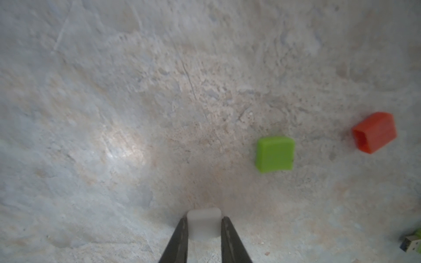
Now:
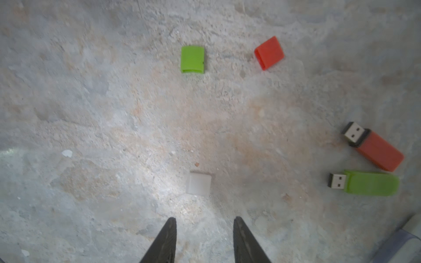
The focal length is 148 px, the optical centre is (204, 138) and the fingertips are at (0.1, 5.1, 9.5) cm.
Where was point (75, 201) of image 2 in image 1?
out of view
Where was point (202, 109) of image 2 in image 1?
[277, 201]
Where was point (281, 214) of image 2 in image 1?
out of view
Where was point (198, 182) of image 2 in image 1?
out of view
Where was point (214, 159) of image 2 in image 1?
[287, 245]
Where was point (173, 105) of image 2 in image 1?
[242, 203]
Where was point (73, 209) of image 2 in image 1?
out of view
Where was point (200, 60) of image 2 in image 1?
[289, 158]
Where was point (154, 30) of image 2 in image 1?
[215, 115]
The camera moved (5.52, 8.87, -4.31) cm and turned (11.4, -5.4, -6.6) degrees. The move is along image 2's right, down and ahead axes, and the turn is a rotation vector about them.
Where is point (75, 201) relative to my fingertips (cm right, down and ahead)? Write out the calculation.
Match in image 1: out of view, so can't triangulate
Estimated depth ≈ 14.1 cm
Right of the camera ≈ -12.3 cm
Down from the camera ≈ 5.5 cm
From the fingertips = (right, down, depth) - fingertips = (-12.3, 5.5, 14.1) - (0.1, 5.1, 9.5) = (-12.4, 0.4, 4.6) cm
Between the fingers? no
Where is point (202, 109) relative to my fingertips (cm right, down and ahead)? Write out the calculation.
Match in image 1: (277, 201)
Lens distortion: small
With the camera's turn undone = (277, 201) rotated by (-11.4, 5.4, 6.6) degrees = (295, 255)
Disparity in y = 255 - 109 = 146 px
Pixels from centre = 255 - 138 = 117 px
Depth = (focal length * move down - pixels from centre * move ahead) / disparity = (148 * 8.87 - 117 * (-4.31)) / 146 = (1312.76 - (-504.27)) / 146 = 1817.03 / 146 = 12.4 cm
Right of the camera = (x - centre x) * depth / focal length = (202 - 204) * 12.4 / 148 = -0.2 cm
Down from the camera = (y - centre y) * depth / focal length = (109 - 138) * 12.4 / 148 = -2.4 cm
From the fingertips = (right, down, depth) - fingertips = (-0.2, -2.4, 12.4) - (0.1, 5.1, 9.5) = (-0.3, -7.5, 2.9) cm
Between the fingers? no
